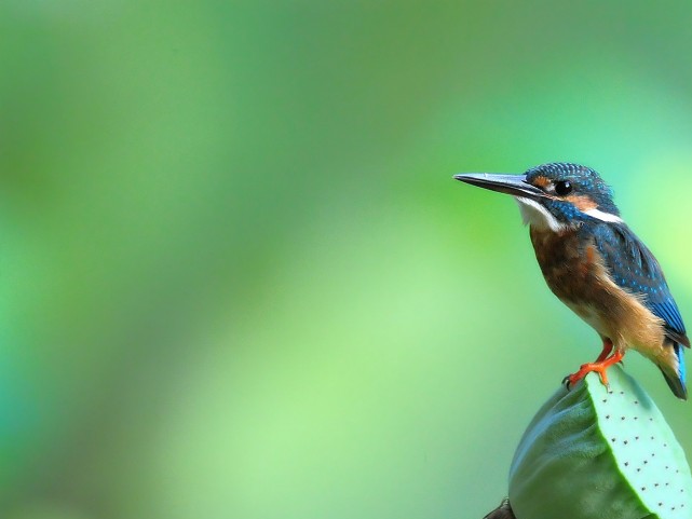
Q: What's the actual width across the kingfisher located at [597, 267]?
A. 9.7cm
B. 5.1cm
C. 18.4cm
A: B
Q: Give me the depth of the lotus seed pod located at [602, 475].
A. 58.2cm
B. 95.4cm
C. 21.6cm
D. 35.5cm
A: A
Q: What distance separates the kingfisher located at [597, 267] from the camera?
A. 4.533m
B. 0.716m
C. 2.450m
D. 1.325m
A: B
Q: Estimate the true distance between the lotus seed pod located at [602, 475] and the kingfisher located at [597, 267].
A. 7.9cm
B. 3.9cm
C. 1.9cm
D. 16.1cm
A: D
